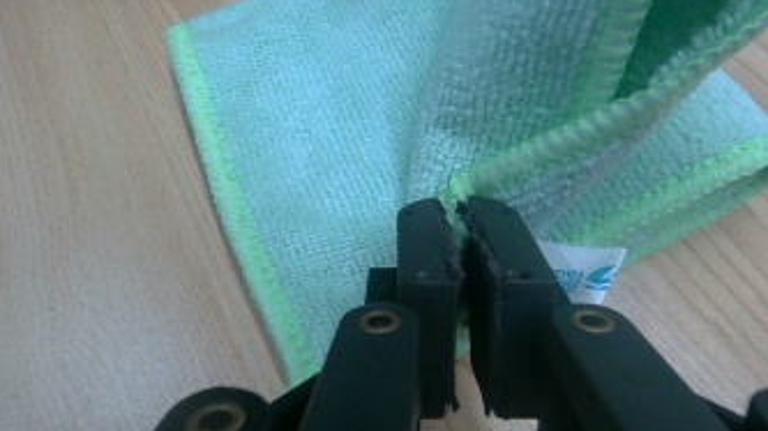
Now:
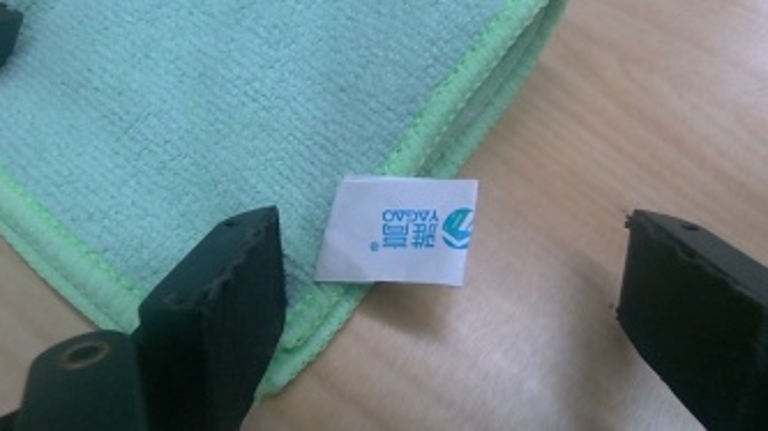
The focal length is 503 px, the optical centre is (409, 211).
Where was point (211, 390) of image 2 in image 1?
on the gripper
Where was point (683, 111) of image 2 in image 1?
out of view
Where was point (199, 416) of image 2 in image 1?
on the gripper
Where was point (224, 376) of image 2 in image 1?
on the gripper
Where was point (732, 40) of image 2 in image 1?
out of view
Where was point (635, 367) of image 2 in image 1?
out of view
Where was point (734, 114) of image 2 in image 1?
out of view
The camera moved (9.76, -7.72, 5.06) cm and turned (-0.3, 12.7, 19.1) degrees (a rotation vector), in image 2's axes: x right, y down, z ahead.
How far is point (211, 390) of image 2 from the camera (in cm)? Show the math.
Match in image 1: it moves with the camera, so can't triangulate
Depth by eye ≈ 6.3 cm
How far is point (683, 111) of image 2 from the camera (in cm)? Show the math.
Match in image 1: out of view, so can't triangulate
Depth by eye ≈ 13.2 cm
